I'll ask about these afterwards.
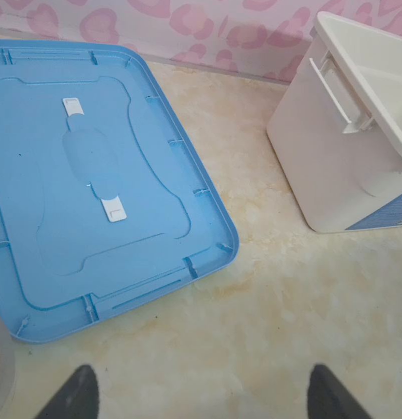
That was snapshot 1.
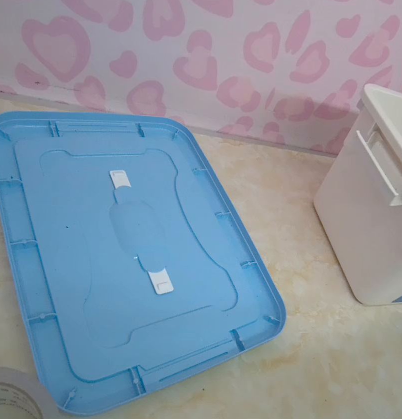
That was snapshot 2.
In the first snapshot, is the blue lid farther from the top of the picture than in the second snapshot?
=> no
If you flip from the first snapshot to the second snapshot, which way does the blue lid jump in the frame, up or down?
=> down
